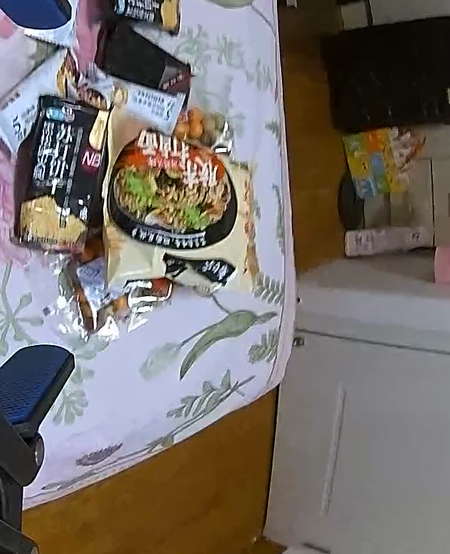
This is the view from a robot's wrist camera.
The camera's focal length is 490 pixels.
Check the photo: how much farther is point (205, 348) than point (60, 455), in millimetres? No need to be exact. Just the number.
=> 133
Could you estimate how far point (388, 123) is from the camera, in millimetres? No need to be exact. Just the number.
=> 1642
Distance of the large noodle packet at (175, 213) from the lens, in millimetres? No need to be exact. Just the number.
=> 400
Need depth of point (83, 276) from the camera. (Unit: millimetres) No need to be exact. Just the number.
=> 400
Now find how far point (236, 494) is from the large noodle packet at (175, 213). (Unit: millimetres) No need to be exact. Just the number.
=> 1408
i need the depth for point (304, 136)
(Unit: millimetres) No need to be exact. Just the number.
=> 1612
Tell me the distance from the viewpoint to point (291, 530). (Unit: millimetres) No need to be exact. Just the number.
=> 1658
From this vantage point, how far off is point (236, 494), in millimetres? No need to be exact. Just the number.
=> 1561
